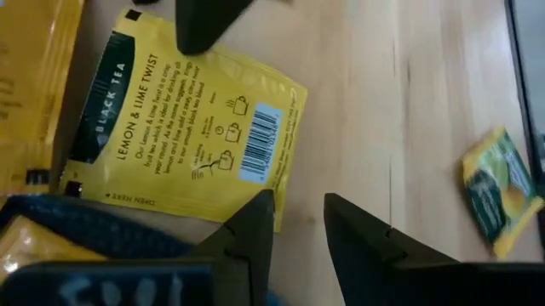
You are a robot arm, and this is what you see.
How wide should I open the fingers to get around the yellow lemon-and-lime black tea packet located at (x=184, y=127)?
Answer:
0.073 meters or so.
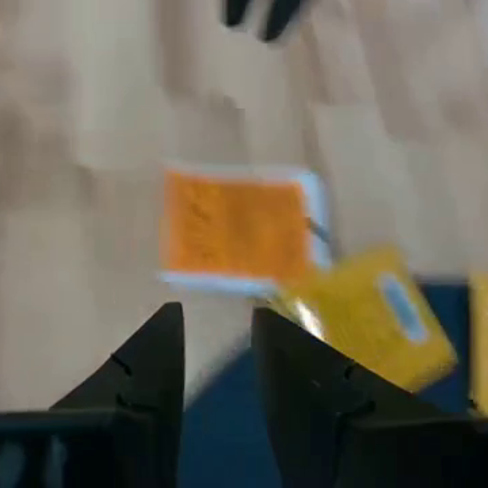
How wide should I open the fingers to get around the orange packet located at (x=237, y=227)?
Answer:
0.086 meters or so.
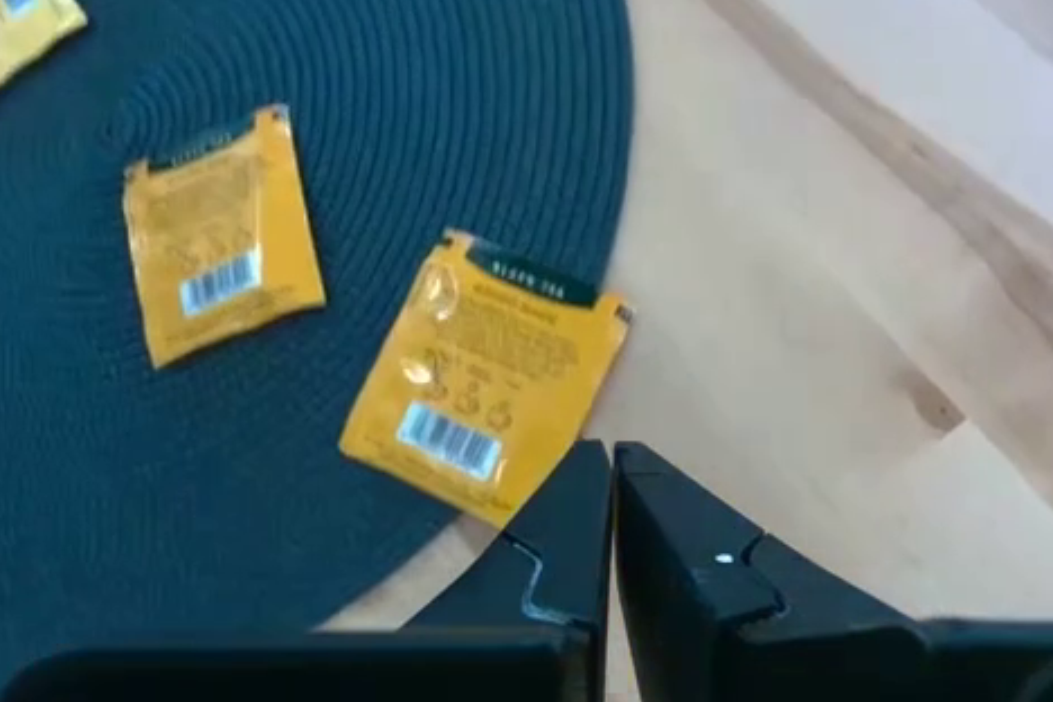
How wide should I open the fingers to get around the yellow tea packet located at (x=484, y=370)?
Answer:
0.066 meters or so.
